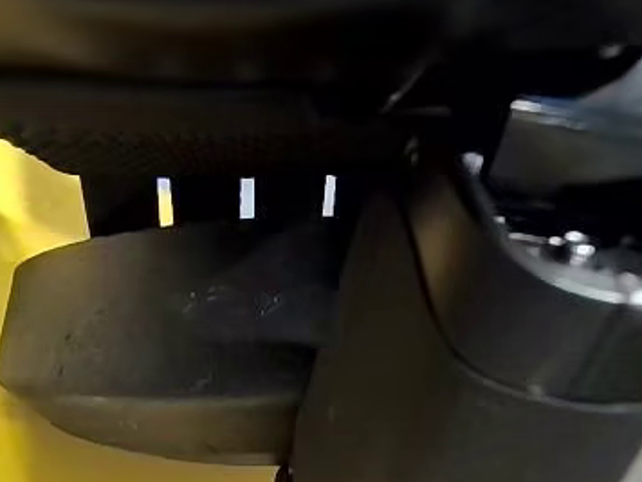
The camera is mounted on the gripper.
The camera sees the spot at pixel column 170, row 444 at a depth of 90 mm.
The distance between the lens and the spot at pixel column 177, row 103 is 61 mm.
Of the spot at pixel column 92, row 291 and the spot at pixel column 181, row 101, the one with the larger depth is the spot at pixel column 92, row 291.
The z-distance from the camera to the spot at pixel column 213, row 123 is 63 mm.
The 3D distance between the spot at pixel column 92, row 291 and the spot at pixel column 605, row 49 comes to 77 mm.
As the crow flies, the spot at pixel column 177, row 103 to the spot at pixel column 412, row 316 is 35 mm.
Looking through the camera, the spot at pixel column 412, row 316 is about 63 mm away.
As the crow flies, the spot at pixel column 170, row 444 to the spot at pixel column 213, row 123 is 57 mm.
